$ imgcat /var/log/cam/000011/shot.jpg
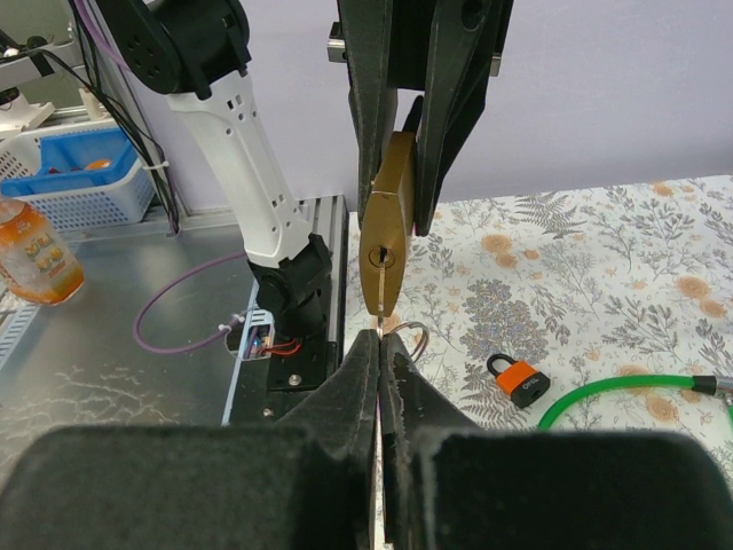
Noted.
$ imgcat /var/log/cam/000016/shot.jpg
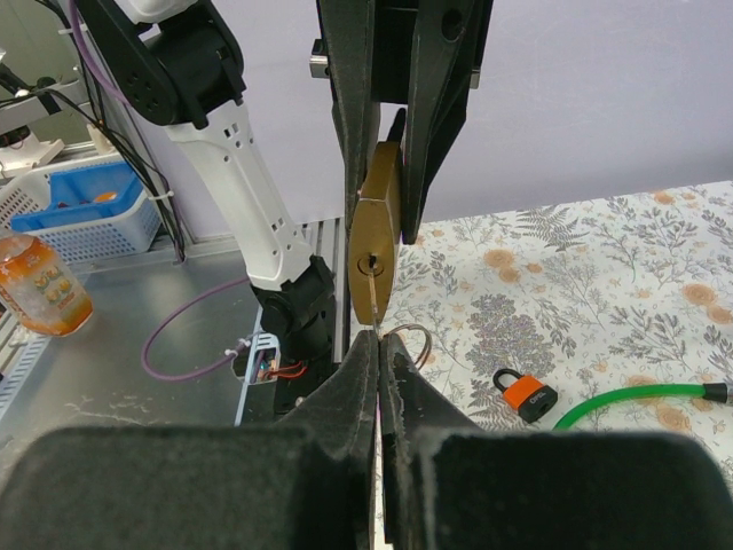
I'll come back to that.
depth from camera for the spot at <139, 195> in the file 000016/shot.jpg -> It's about 893 mm away.
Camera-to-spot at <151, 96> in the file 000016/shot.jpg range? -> Roughly 409 mm from the viewpoint.
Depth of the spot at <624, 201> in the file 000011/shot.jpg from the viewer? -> I'd estimate 775 mm.
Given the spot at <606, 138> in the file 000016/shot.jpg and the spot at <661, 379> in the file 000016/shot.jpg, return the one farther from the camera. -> The farther one is the spot at <606, 138> in the file 000016/shot.jpg.
